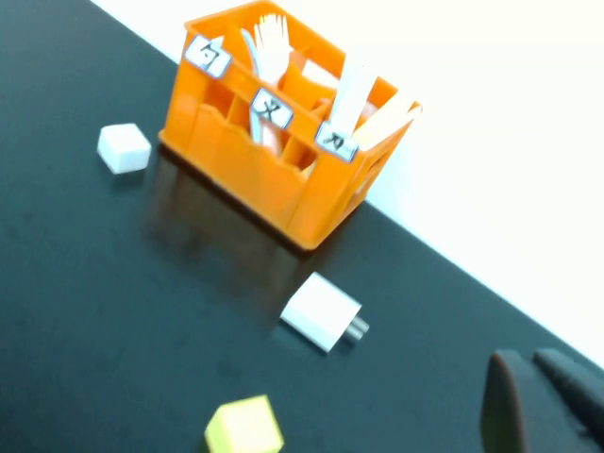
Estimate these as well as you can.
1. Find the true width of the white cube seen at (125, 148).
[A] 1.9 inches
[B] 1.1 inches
[A] 1.9 inches
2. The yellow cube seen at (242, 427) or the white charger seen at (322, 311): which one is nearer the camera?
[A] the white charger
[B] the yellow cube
[B] the yellow cube
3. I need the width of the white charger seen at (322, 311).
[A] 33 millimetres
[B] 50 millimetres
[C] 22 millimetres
[B] 50 millimetres
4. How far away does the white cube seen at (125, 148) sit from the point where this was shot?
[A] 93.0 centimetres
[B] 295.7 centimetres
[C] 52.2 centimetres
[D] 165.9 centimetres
[C] 52.2 centimetres
